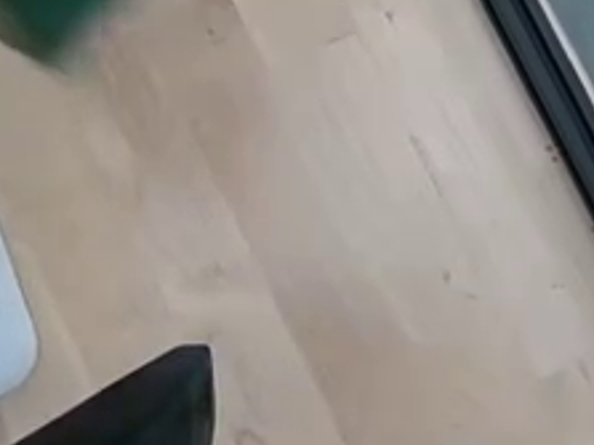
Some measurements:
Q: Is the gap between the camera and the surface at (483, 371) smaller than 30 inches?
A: Yep
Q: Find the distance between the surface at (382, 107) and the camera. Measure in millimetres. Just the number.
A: 426
